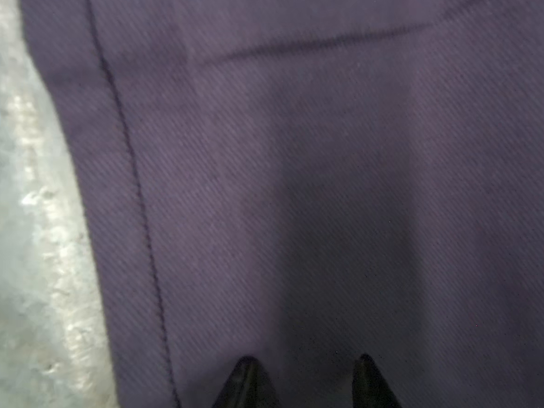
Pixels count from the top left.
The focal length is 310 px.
Move the jaws to point at the fabric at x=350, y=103: how far each way? Use centimeters. right 1.5 centimeters; up 7.0 centimeters
The fabric: how far in front of the fingers, along the direction the hand points? Use centimeters. roughly 3.0 centimeters
